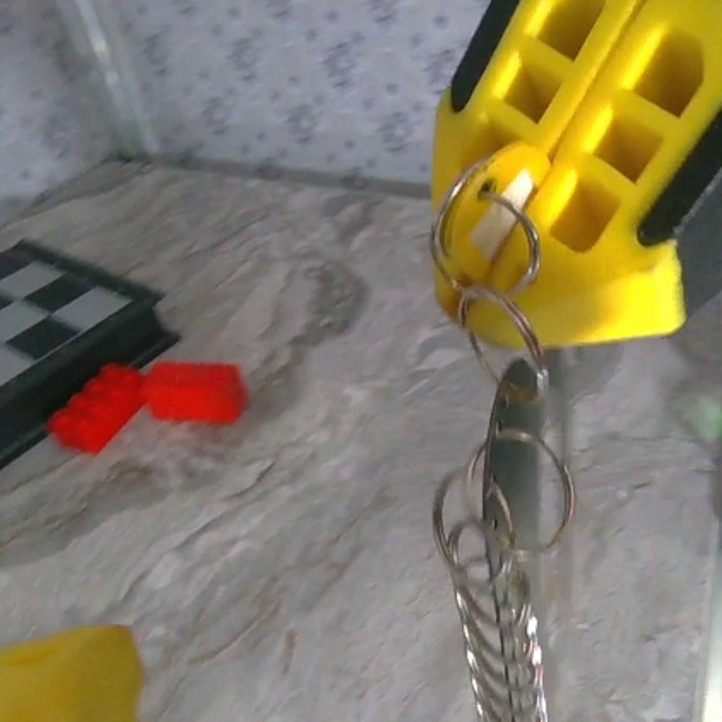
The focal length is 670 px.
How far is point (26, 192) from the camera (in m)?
0.736
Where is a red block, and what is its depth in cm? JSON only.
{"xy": [93, 418], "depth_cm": 43.8}
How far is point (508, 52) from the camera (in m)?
0.111
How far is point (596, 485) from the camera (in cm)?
40.5
